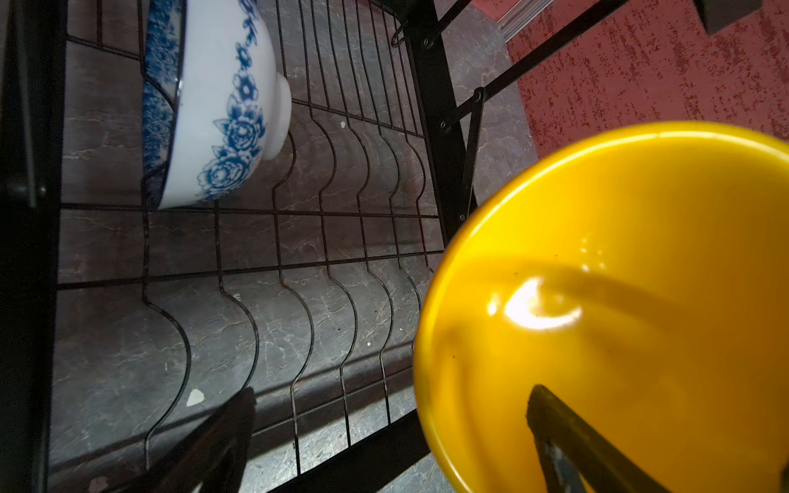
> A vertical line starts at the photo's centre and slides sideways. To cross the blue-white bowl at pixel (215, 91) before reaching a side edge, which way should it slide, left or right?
Left
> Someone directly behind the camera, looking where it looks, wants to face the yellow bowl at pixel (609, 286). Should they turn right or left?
Right
